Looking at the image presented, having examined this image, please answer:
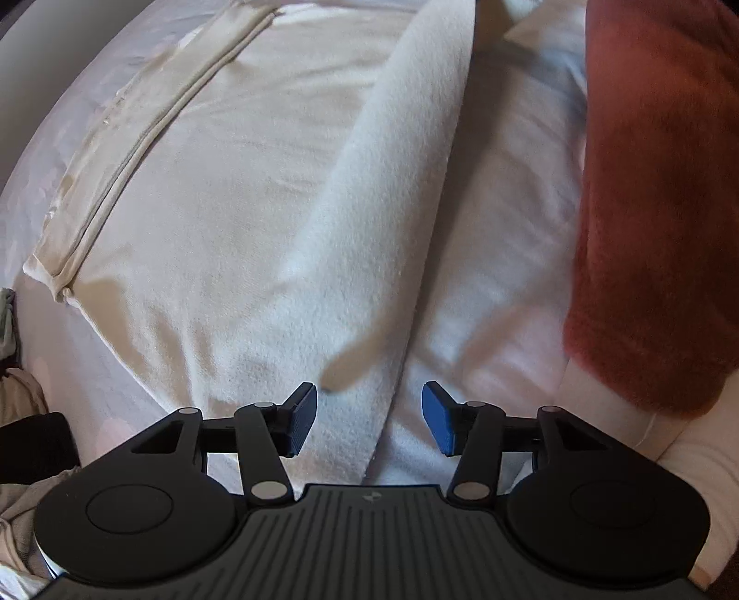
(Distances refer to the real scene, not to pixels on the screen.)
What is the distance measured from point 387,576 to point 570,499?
0.125 feet

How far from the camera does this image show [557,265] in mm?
161

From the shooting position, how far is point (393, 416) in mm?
160

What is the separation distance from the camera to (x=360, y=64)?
0.740 feet

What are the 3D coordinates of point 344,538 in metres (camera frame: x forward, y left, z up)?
(0.049, 0.004, -0.039)

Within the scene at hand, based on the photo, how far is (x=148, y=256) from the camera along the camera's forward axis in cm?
22.0

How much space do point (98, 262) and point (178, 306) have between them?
0.14 meters

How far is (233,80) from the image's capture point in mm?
267

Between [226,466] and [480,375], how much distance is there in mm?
139

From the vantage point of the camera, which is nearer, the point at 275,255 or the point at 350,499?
the point at 350,499

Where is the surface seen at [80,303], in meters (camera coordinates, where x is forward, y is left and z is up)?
(0.229, 0.259, 0.005)

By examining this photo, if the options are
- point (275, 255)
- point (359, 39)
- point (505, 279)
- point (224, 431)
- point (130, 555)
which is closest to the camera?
point (130, 555)

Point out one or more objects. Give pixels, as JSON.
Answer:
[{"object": "rust-red fuzzy cloth", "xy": [655, 207]}]

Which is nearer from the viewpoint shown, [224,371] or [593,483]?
[593,483]

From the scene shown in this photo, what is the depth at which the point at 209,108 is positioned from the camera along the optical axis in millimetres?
262

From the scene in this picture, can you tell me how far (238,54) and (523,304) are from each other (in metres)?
0.37

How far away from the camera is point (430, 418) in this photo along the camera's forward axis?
0.412 feet

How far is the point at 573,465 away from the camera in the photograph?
6.1 centimetres
